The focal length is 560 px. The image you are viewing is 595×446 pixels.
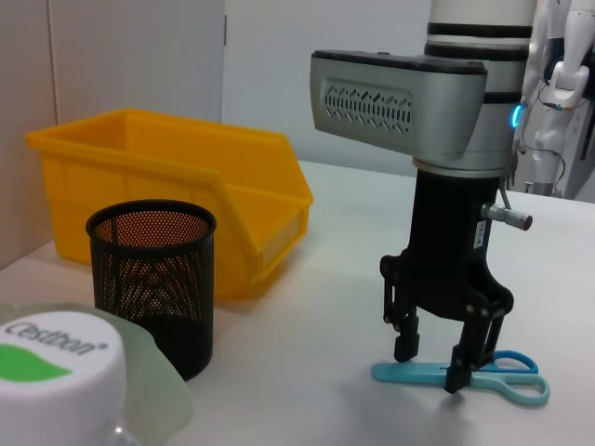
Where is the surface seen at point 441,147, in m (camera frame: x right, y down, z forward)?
(0.072, -0.037, 0.272)

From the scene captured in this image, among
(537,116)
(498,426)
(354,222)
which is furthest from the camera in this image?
(537,116)

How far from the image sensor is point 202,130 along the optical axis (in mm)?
568

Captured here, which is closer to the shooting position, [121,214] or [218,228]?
[121,214]

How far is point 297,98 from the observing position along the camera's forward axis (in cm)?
89.5

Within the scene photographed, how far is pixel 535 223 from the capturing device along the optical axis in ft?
2.31

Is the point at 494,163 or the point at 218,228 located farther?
the point at 218,228

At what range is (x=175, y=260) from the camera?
34.9 centimetres

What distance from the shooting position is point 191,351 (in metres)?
0.38

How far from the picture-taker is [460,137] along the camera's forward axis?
27.2 cm

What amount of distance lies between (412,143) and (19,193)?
38.8 centimetres

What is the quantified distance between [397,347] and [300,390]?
7.8 cm

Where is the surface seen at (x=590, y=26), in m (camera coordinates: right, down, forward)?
(0.889, -0.591, 1.693)

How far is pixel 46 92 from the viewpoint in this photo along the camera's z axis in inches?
20.81

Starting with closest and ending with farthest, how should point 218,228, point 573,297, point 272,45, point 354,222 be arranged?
point 218,228
point 573,297
point 354,222
point 272,45

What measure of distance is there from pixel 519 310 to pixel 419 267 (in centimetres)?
21.0

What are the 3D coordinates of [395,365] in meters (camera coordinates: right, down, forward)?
(0.075, 0.102, 0.410)

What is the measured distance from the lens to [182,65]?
77.4 centimetres

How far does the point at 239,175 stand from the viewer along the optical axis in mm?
571

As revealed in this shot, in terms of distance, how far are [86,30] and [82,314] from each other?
507mm

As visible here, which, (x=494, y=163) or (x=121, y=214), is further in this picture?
(x=121, y=214)

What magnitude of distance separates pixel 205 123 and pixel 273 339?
0.798 feet

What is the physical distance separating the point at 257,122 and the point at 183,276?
0.60 meters
